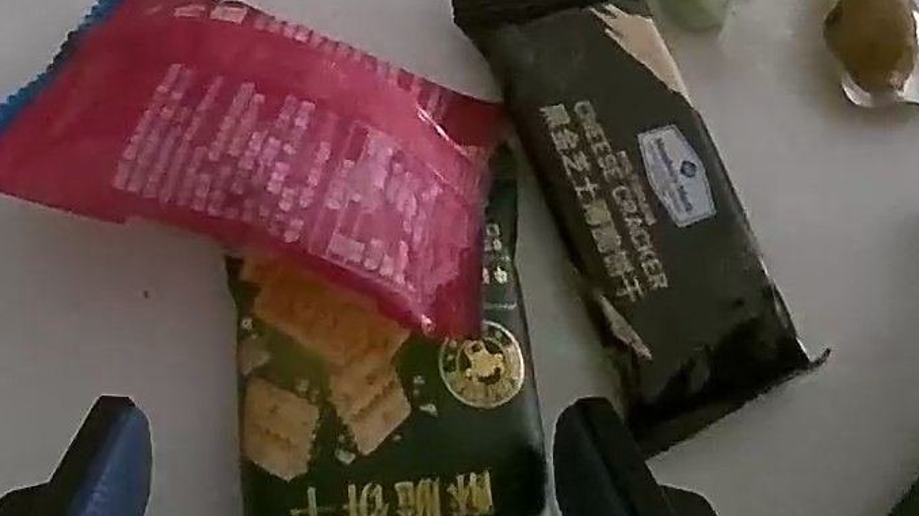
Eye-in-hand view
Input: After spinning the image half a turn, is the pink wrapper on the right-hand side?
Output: Yes.
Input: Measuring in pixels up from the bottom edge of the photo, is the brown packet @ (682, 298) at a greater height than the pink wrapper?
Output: No.
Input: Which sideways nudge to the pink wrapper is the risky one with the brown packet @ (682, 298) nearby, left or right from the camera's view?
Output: Right.
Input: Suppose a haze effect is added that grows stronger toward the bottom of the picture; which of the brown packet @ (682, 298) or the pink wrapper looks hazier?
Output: The brown packet.
